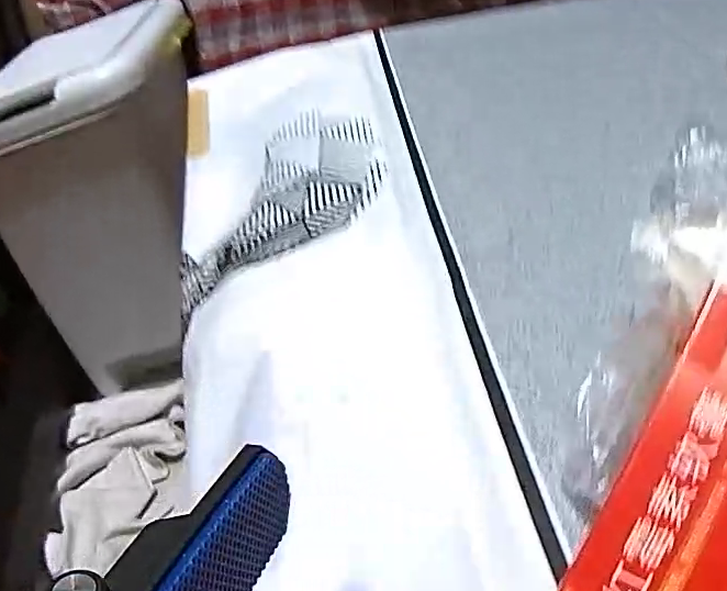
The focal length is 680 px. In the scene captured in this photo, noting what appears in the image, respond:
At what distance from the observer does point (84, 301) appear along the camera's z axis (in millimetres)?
586

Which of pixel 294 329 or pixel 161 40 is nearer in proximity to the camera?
pixel 294 329

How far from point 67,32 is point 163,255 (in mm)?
250

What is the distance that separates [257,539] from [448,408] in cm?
10.3

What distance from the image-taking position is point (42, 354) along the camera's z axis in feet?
2.08

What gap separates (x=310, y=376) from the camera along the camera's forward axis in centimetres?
22.7

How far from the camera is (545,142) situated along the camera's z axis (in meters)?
0.31

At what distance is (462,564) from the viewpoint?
0.16 metres

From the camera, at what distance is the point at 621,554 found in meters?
0.11

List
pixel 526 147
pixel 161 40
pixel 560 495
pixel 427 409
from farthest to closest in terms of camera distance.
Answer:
pixel 161 40 → pixel 526 147 → pixel 427 409 → pixel 560 495

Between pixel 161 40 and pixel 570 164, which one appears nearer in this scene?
pixel 570 164

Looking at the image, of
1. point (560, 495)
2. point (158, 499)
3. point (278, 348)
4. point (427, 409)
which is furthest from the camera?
point (158, 499)

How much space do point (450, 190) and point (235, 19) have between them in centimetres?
43.5

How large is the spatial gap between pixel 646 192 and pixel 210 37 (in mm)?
494

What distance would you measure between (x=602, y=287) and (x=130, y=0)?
578 mm

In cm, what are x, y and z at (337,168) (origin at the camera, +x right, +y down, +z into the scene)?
(-1.4, -6.0, 32.2)

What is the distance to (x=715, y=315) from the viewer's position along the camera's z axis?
4.77 inches

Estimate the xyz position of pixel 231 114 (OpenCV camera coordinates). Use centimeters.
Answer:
(-8.7, -11.0, 41.3)

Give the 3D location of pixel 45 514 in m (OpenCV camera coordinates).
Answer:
(-0.297, 0.191, 0.540)

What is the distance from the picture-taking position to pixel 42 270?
0.56 m

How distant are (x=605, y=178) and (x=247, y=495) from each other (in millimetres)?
226

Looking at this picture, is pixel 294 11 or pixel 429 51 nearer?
pixel 429 51

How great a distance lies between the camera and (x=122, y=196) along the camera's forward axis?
0.52 meters
